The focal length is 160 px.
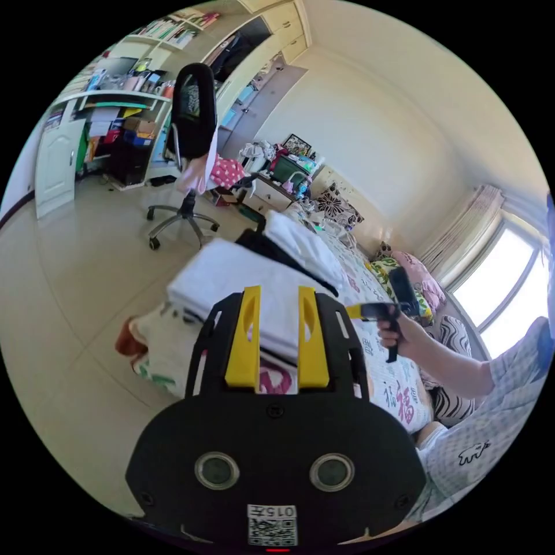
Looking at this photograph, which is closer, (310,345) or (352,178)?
(310,345)

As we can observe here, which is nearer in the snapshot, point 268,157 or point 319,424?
point 319,424

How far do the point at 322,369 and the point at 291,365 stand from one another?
19.2 centimetres

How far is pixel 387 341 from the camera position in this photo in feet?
0.828

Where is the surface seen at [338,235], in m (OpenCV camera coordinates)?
(0.572, -0.470, 1.536)

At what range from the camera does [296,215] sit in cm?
138.4

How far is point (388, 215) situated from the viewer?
1.804 m

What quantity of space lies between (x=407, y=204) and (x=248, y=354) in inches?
103.31

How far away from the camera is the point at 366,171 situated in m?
1.593

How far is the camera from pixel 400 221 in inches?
70.99

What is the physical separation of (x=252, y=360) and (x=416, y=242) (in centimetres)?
280.0

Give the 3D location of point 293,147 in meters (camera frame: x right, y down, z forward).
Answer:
(0.148, -1.691, 1.623)

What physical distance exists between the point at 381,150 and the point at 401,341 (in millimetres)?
2384

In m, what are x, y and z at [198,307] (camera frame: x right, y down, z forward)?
(-0.104, 0.031, 0.187)

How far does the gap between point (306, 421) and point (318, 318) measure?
56mm

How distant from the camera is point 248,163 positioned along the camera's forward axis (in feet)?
4.957

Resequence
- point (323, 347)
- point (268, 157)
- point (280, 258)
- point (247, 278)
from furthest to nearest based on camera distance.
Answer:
point (268, 157) → point (280, 258) → point (247, 278) → point (323, 347)

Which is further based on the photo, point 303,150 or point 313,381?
point 303,150

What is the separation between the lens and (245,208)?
1.621m

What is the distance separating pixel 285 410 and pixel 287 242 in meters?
0.321

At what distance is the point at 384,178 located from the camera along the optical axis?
62.63 inches

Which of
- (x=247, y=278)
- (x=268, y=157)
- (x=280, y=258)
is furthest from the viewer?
(x=268, y=157)

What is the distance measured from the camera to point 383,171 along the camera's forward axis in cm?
154.4
